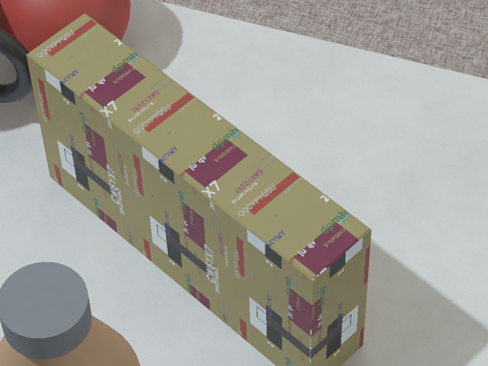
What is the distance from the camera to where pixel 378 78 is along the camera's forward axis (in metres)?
0.815

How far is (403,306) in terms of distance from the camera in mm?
731

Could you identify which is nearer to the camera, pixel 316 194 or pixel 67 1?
pixel 316 194

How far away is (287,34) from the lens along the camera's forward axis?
2.740ft

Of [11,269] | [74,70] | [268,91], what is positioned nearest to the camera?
[74,70]

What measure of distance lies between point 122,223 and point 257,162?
104mm

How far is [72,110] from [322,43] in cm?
17.5

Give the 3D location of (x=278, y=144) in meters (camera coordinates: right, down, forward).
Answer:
(0.017, -0.019, 0.790)

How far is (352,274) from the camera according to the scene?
2.161 feet

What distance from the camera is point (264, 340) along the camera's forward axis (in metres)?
0.704

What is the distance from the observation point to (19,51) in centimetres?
75.4

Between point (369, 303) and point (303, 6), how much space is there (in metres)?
1.288

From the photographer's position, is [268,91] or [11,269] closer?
[11,269]

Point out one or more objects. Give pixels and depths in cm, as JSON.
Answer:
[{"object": "box", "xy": [201, 199], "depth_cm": 66.3}]

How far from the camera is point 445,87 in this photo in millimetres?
811

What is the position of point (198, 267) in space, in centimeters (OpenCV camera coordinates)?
(-2.0, 3.8, 70.9)

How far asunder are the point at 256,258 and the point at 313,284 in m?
0.034

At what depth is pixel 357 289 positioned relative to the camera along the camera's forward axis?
67.3cm
